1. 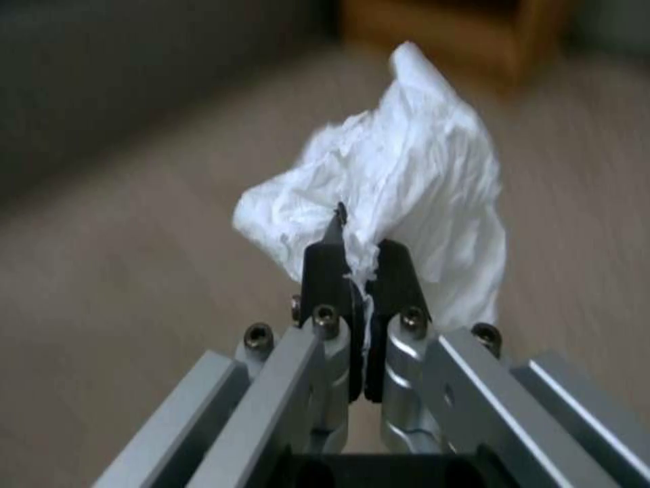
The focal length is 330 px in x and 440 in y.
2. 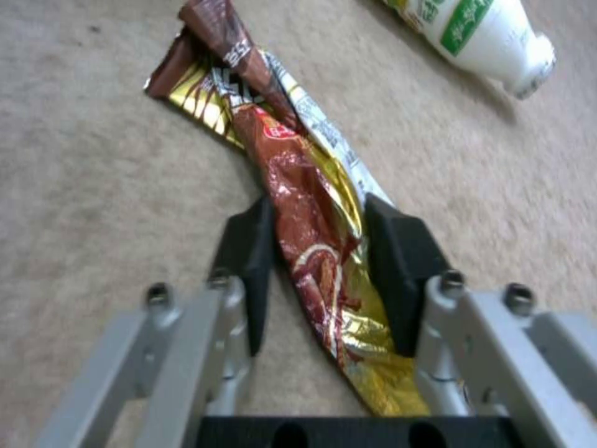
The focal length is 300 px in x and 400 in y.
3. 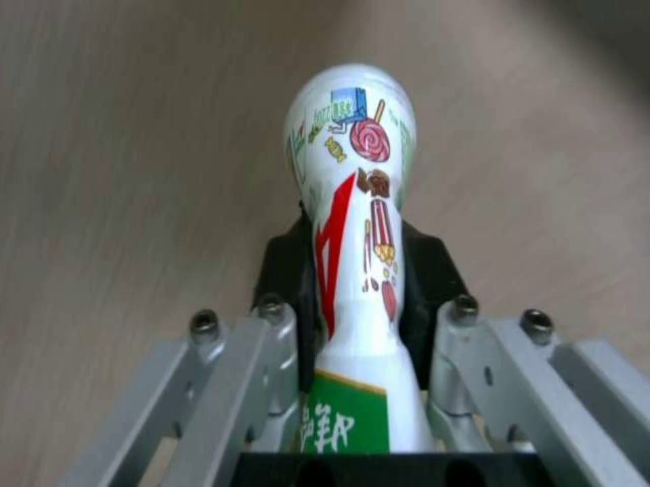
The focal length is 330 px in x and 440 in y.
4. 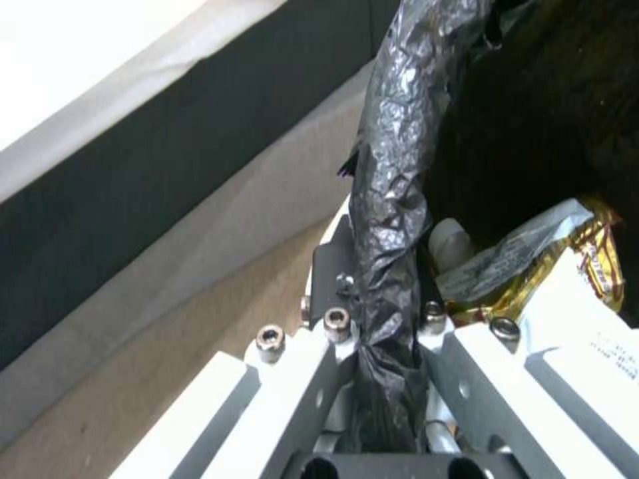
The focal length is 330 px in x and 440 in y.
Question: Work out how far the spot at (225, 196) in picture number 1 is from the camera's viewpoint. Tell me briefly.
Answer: Roughly 0.397 metres.

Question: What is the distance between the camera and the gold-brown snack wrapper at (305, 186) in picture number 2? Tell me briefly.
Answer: Looks like 0.133 metres.

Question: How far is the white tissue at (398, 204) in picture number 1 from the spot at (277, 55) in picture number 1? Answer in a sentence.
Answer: That's roughly 0.605 metres.

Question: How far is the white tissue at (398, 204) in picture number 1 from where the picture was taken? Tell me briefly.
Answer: 0.125 metres from the camera.

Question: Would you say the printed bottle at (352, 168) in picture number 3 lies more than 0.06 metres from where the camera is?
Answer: Yes.

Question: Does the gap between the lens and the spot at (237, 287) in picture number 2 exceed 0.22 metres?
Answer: No.

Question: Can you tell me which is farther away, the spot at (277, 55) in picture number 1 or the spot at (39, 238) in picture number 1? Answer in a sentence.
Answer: That would be the spot at (277, 55) in picture number 1.

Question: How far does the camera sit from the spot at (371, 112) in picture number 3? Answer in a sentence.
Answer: Its depth is about 0.110 metres.

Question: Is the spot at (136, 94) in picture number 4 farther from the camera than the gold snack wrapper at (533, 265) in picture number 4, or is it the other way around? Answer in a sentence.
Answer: The spot at (136, 94) in picture number 4 is deeper.

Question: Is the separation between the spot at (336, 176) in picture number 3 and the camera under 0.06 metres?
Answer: No.

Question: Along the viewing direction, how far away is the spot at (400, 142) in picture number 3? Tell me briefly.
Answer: 0.113 metres, roughly.

